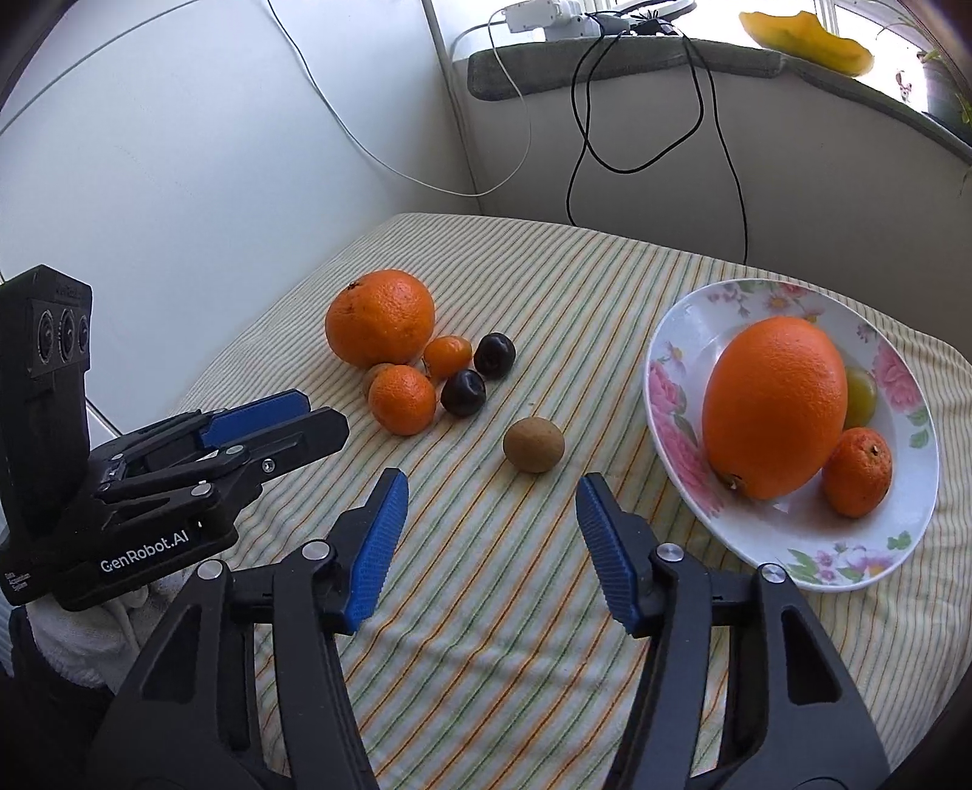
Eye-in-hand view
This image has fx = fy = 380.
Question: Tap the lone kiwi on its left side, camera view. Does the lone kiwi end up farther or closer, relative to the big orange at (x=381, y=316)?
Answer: farther

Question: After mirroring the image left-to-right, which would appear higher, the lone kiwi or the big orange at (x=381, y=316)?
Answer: the big orange

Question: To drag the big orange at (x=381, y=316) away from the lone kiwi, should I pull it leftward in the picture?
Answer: yes

